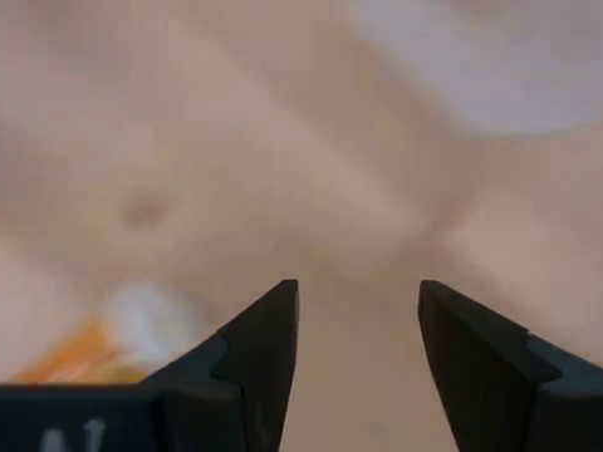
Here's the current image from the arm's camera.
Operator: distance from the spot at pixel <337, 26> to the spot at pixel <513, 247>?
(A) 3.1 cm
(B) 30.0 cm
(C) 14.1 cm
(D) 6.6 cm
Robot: C
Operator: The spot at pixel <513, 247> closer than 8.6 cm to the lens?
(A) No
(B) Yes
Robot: A
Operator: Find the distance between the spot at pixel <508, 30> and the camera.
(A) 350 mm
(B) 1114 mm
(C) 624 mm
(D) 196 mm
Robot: D
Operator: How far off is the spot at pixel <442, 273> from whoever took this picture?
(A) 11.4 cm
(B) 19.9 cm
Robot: B
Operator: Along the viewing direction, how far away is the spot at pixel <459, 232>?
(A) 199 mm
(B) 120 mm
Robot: A
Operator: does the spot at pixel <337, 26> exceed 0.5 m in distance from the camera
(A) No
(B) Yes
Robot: A
